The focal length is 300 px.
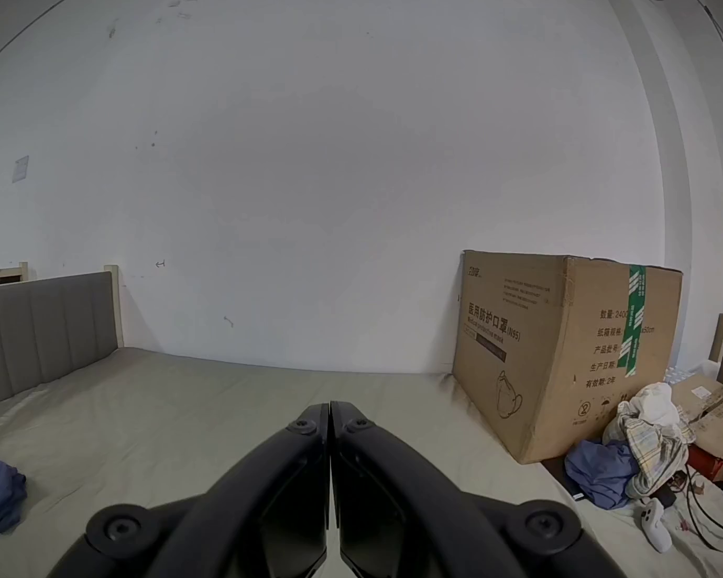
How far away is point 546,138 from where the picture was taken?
1.071 meters

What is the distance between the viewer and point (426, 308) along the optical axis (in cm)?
115.6

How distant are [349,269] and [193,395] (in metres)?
0.712

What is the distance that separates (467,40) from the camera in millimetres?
997

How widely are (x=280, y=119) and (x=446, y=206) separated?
0.746 metres

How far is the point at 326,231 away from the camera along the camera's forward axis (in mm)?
1101

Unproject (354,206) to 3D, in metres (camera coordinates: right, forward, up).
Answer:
(-0.022, 1.093, 0.310)

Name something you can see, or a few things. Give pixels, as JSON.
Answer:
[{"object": "white controller", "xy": [655, 525]}]

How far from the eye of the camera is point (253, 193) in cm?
107.0

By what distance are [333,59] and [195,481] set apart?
1.481m

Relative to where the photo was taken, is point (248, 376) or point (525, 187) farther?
point (525, 187)

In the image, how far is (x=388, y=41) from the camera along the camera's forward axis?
0.995 m

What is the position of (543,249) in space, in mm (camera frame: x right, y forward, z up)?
(794, 1141, 160)

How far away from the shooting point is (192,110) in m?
1.002

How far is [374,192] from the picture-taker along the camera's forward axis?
1088mm

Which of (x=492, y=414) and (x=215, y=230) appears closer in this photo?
(x=492, y=414)

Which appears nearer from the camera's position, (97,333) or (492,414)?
(492,414)

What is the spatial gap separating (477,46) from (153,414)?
1885mm
